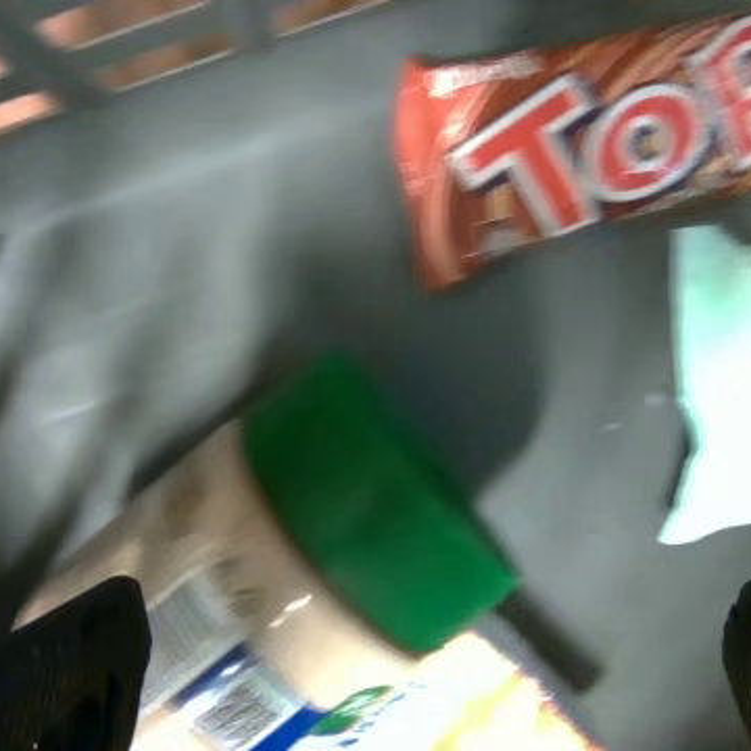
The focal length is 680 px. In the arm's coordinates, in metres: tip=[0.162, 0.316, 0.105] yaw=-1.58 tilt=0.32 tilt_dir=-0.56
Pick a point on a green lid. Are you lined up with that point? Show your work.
Green lid: pixel (370, 507)
Spot straight below the gripper: (403, 541)
Gap right in the image ≈ -0.006 m
Gap up in the image ≈ 0.006 m
Image right, in the arm's axes = (cos(yaw), sin(yaw)) = (cos(-1.58), sin(-1.58)) = (-0.009, -1.000)
Image up, in the arm's axes = (-sin(yaw), cos(yaw)) = (1.000, -0.009)
Move = gap right * image right + gap up * image up = -0.006 * (-0.009, -1.000) + 0.006 * (1.000, -0.009) = (0.006, 0.006) m
Target = tip + move = (0.162, 0.316) + (0.006, 0.006) = (0.168, 0.322) m
Distance to move = sqrt(0.006^2 + 0.006^2) = 0.008 m
Lined up (within 0.02 m)? 0.008 < 0.02, so yes
